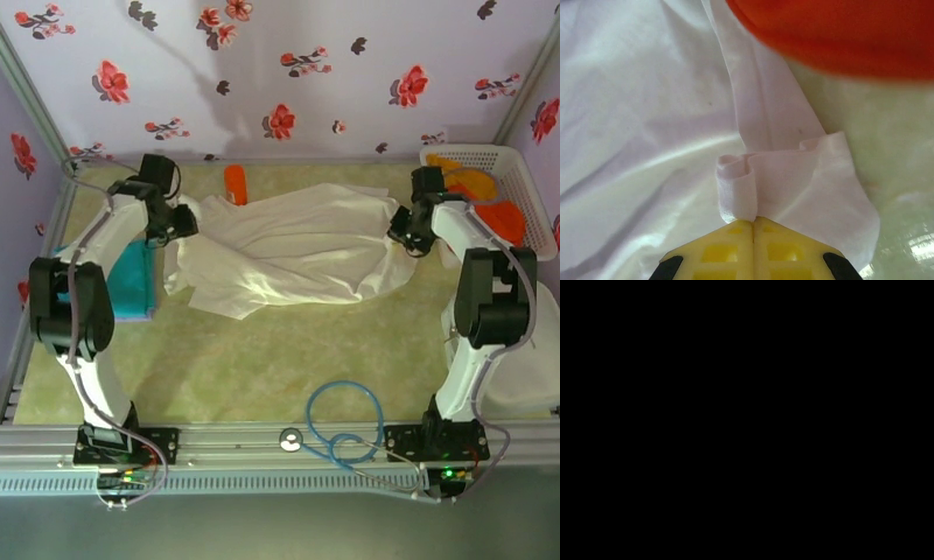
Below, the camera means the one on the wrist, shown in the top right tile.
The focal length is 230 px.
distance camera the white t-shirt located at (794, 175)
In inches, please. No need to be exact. 6 in
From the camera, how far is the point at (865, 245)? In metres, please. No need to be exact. 0.15 m
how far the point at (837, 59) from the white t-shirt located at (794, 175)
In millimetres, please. 80 mm
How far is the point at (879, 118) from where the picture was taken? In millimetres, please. 143 mm
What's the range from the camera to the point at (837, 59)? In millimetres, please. 146 mm
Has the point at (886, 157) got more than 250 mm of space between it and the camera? no
